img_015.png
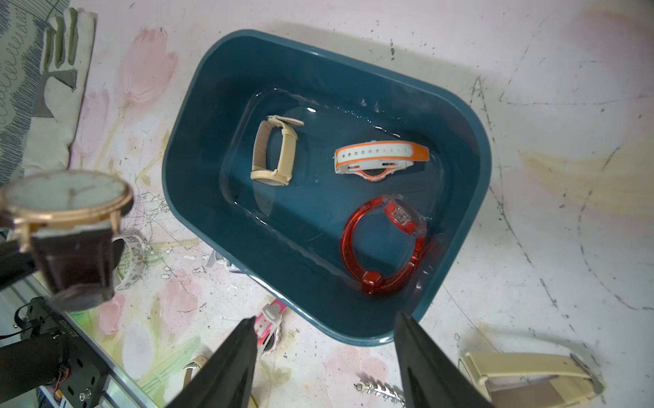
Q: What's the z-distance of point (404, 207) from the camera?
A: 17.0 centimeters
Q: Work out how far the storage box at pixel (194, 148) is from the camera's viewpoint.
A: 22.9 centimeters
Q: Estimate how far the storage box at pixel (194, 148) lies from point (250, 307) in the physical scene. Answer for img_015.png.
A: 16.6 centimeters
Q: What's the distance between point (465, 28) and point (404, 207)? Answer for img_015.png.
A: 15.6 centimeters
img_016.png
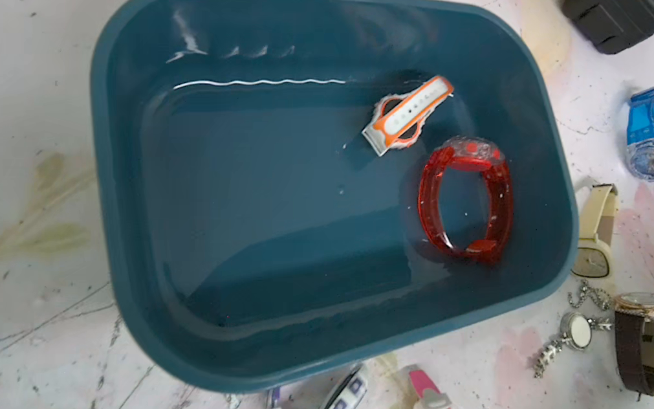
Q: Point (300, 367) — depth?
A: 17.5 centimeters
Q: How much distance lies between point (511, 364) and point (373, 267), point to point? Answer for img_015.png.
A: 10.7 centimeters
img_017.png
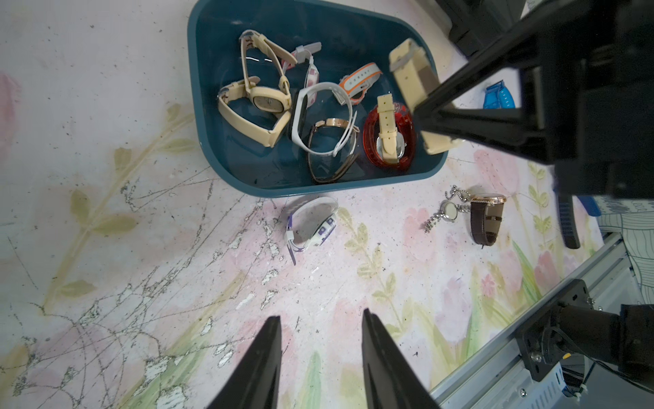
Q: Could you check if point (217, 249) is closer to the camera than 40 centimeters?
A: yes
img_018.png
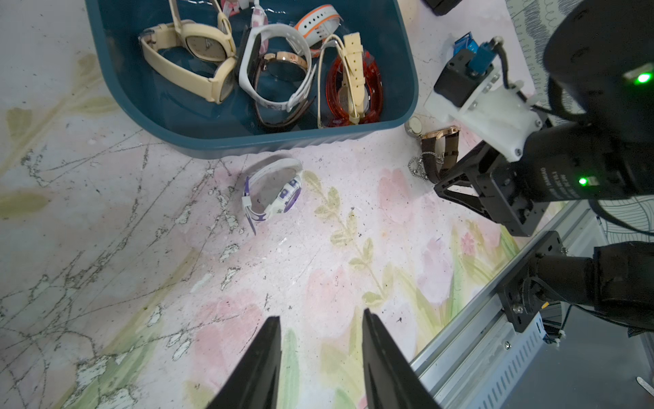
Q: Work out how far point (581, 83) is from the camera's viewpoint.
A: 11.3 centimeters
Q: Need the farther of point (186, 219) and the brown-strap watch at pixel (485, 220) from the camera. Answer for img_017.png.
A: the brown-strap watch at pixel (485, 220)
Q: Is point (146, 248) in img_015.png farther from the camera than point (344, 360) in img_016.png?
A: yes
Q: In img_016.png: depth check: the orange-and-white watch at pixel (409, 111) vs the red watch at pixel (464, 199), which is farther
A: the red watch
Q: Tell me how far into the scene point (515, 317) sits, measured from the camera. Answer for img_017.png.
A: 34.4 centimeters
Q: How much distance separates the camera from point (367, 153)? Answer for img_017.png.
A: 27.9 centimeters
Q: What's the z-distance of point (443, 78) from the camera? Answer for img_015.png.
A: 19.9 centimeters
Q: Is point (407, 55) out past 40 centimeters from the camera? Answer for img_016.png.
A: no
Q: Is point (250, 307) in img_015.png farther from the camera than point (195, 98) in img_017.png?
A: yes
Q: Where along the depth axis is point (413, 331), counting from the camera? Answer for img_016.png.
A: 19.4 centimeters
